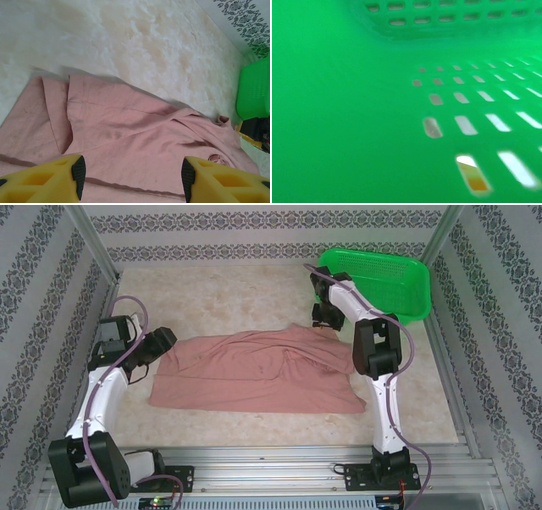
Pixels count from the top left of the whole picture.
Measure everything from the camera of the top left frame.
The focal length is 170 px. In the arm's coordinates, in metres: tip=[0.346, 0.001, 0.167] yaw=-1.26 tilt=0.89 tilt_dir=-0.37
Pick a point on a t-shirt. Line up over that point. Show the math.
T-shirt: at (127, 126)
Where the gripper would land: (61, 148)
Offset right in the image ≈ 0.089 m
Offset up in the image ≈ 0.030 m
Image right, in the arm's axes = (cos(yaw), sin(yaw)) = (cos(-1.26), sin(-1.26)) = (0.306, -0.952)
Image up, in the arm's axes = (-sin(yaw), cos(yaw)) = (0.952, 0.306)
Move = offset right * image right + offset up * image up = 0.089 * (0.306, -0.952) + 0.030 * (0.952, 0.306) = (0.056, -0.076) m
New position = tip + move = (0.346, 0.001) + (0.056, -0.076) = (0.402, -0.075) m
Distance to move = sqrt(0.056^2 + (-0.076)^2) = 0.094 m
Lined up already (within 0.02 m)? 0.094 >= 0.02, so no
